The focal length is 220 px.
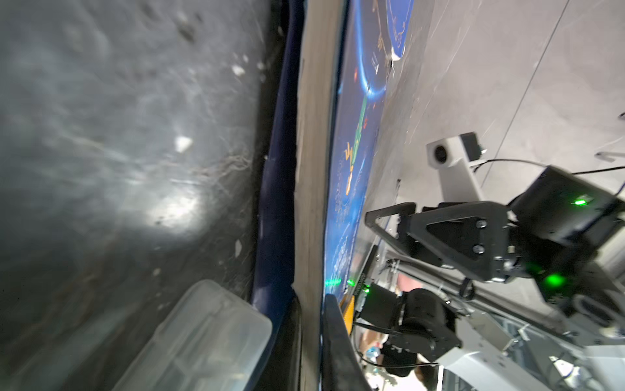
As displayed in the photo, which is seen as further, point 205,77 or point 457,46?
point 457,46

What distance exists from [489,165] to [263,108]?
1.896 feet

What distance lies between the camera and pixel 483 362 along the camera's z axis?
0.292m

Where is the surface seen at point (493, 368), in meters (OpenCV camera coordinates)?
(0.241, 0.225, 0.290)

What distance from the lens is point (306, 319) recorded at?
0.257ft

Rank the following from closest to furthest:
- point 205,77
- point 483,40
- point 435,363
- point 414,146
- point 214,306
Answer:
1. point 205,77
2. point 214,306
3. point 435,363
4. point 483,40
5. point 414,146

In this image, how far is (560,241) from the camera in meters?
0.215

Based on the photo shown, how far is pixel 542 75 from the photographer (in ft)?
1.225

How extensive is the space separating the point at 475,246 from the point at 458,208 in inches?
1.26

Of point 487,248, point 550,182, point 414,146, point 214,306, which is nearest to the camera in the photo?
point 214,306

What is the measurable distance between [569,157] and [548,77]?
151 mm

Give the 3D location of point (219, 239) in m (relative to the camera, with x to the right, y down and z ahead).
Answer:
(-0.031, 0.017, 0.074)

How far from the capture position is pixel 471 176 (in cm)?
23.4

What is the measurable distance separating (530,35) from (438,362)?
1.651ft

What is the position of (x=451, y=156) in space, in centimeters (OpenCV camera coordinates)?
(15.5, -3.1, 24.3)

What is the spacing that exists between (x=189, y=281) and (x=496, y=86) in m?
0.553

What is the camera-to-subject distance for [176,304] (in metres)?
0.066

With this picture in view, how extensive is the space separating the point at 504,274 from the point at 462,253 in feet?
0.124

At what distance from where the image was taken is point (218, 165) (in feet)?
0.214

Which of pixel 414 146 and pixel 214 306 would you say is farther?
pixel 414 146

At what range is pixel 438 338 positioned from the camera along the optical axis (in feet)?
0.999

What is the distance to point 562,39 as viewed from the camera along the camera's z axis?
0.344m

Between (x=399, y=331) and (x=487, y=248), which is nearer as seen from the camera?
(x=487, y=248)
